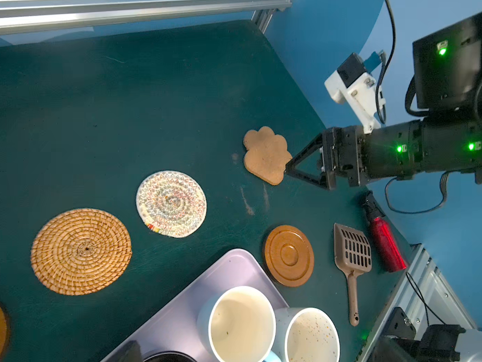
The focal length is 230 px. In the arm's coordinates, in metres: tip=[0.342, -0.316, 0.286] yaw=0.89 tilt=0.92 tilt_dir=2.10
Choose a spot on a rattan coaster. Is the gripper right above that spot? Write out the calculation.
Rattan coaster: at (82, 247)
Where the gripper would land: (171, 324)
Offset right in the picture ≈ -0.122 m
Offset up in the picture ≈ 0.088 m
Picture right, in the arm's axes = (cos(yaw), sin(yaw)) = (cos(0.89), sin(0.89)) = (0.629, 0.777)
Picture up, in the arm's axes = (-sin(yaw), cos(yaw)) = (-0.777, 0.629)
Move = offset right · picture right + offset up · picture up = -0.122 · (0.629, 0.777) + 0.088 · (-0.777, 0.629) = (-0.145, -0.039) m
Goal = tip + move = (0.342, -0.316) + (-0.145, -0.039) = (0.197, -0.355) m
Length of the move = √((-0.145)² + (-0.039)²) = 0.150 m
Lined up (within 0.02 m)? 0.150 ≥ 0.02, so no
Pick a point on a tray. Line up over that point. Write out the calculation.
Tray: at (237, 269)
Where the gripper would land: (171, 324)
Offset right in the picture ≈ 0.094 m
Offset up in the picture ≈ 0.075 m
Picture right, in the arm's axes = (cos(yaw), sin(yaw)) = (cos(0.89), sin(0.89)) = (0.629, 0.777)
Picture up, in the arm's axes = (-sin(yaw), cos(yaw)) = (-0.777, 0.629)
Move = offset right · picture right + offset up · picture up = 0.094 · (0.629, 0.777) + 0.075 · (-0.777, 0.629) = (0.001, 0.120) m
Goal = tip + move = (0.342, -0.316) + (0.001, 0.120) = (0.343, -0.196) m
Length of the move = √(0.001² + 0.120²) = 0.120 m
Lined up already (within 0.02 m)? 0.120 ≥ 0.02, so no
